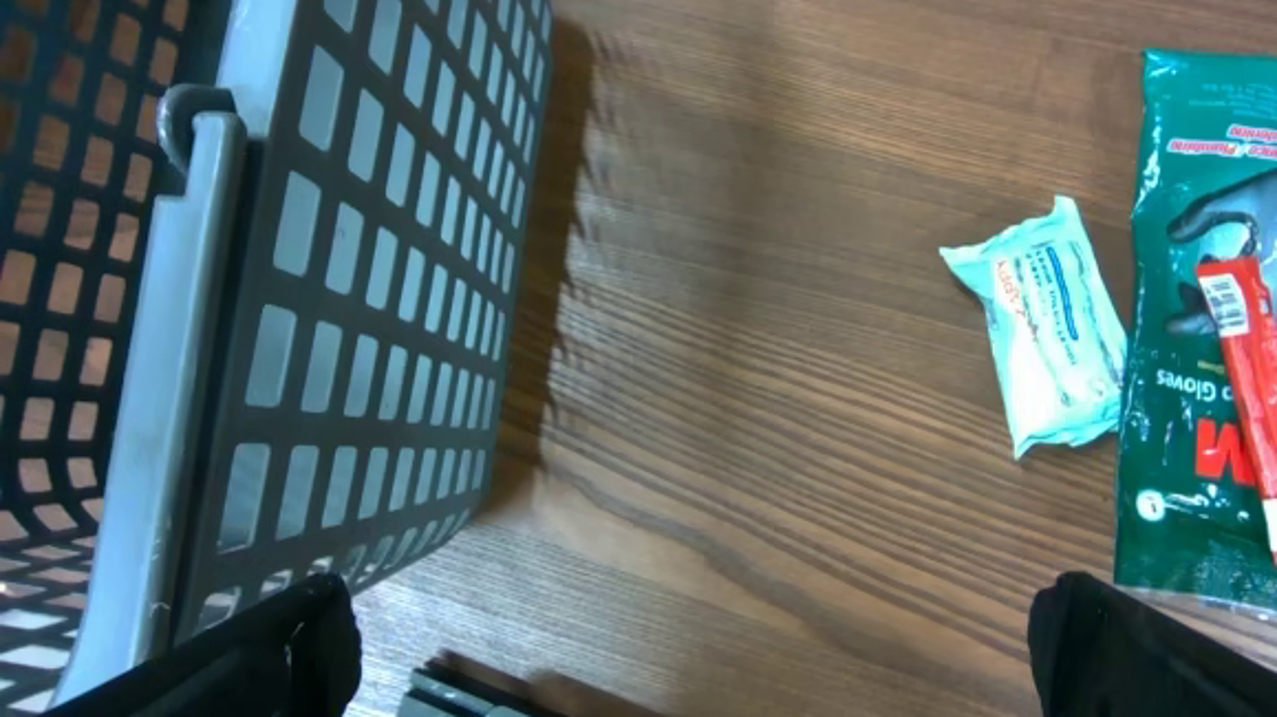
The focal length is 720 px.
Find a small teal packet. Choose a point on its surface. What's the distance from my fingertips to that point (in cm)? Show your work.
Where the fingertips would meet: at (698, 611), depth ≈ 9.5 cm
Small teal packet: at (1028, 270), depth ≈ 36.3 cm
Ahead = object depth - fingertip depth = 36.3 - 9.5 = 26.8 cm
Right of the fingertips ≈ 16.5 cm
Down from the fingertips ≈ -7.9 cm
Total distance = sqrt(ahead^2 + right^2 + down^2) = sqrt(26.8^2 + 16.5^2 + (-7.9)^2) = 32.4 cm
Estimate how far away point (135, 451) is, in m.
0.144
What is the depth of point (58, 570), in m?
0.329
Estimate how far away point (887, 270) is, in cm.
41.1
